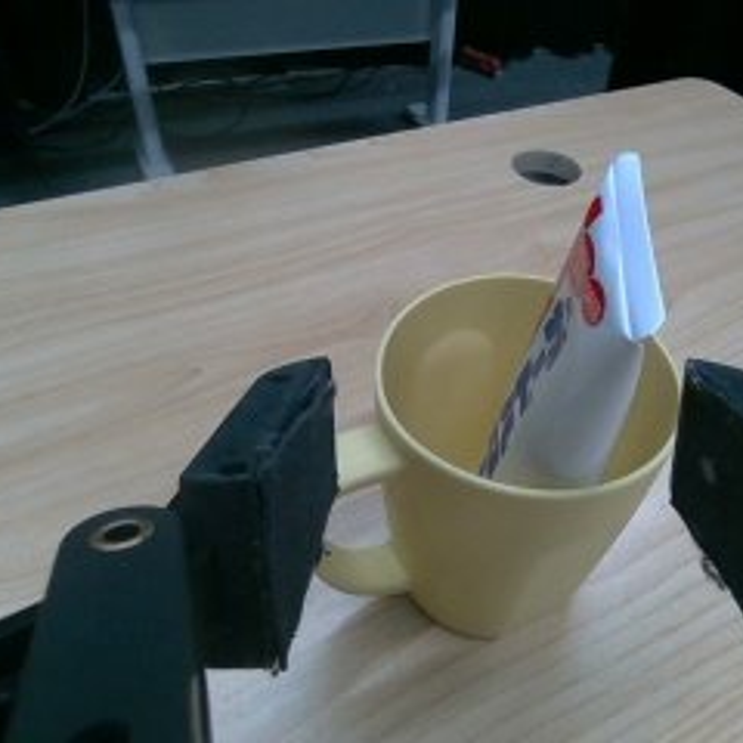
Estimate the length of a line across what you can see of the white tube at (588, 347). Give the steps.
Actual span ~ 7.2 cm
Opposite edges: (536, 487), (644, 203)
Apparent span = sqrt((644 - 536)**2 + (487 - 203)**2) = 304 px
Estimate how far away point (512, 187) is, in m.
0.452
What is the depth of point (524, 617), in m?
0.228
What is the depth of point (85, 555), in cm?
6.2
